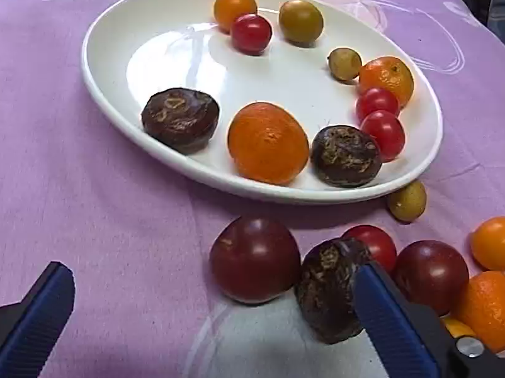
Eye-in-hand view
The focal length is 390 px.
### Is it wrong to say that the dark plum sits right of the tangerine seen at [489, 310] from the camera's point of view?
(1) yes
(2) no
1

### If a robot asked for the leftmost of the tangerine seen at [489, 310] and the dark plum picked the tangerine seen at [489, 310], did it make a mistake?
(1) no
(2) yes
2

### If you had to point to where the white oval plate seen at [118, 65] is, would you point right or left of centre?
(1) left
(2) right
1

